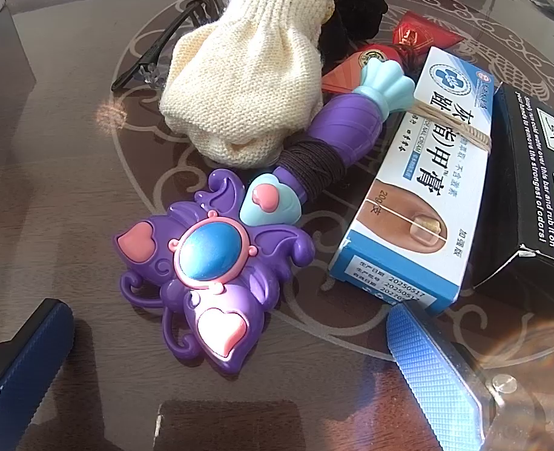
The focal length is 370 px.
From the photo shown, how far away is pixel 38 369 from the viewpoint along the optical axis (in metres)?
0.079

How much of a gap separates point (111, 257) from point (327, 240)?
0.078m

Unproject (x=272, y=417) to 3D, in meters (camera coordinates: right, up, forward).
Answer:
(0.000, -0.058, 0.101)

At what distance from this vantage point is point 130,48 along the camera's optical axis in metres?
0.189

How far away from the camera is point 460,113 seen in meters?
0.148

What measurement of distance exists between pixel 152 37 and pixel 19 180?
121 mm

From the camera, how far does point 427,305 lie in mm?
109

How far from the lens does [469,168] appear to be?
0.130 meters

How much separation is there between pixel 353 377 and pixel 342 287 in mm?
32

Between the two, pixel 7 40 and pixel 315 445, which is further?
pixel 7 40

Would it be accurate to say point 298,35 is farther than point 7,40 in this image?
No

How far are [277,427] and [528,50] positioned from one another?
1.154 feet

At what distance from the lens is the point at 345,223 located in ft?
0.457

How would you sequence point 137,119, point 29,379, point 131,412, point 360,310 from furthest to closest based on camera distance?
1. point 137,119
2. point 360,310
3. point 131,412
4. point 29,379

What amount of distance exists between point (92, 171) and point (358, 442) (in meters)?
0.141

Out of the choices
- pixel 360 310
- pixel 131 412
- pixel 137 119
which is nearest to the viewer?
pixel 131 412

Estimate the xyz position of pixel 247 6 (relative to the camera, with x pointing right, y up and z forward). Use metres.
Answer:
(-0.010, 0.087, 0.131)

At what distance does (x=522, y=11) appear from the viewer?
12.64 inches

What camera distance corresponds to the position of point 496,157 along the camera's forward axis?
0.141 m

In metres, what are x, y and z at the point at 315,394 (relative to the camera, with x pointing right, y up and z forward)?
(0.013, -0.052, 0.106)

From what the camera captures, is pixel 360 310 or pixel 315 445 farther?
pixel 360 310

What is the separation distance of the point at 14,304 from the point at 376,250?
12.3cm

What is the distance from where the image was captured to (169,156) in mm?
148
